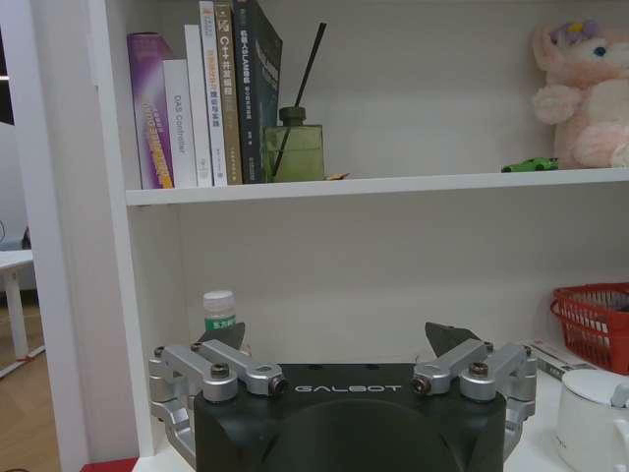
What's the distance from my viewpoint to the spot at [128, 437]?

Around 75.7 centimetres.

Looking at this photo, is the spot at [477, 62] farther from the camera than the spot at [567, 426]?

yes

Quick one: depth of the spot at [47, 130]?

It's about 67.6 centimetres away.

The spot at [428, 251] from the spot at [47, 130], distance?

roughly 72.9 centimetres

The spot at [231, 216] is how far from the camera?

That's 72.0 centimetres.

